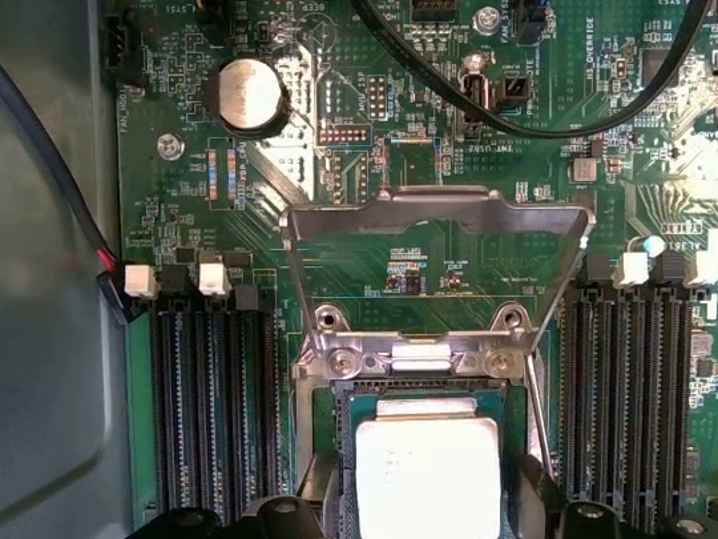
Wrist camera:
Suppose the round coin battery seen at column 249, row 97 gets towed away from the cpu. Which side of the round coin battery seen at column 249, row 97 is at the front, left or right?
Left.

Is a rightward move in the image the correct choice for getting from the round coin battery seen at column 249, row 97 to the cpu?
Yes.

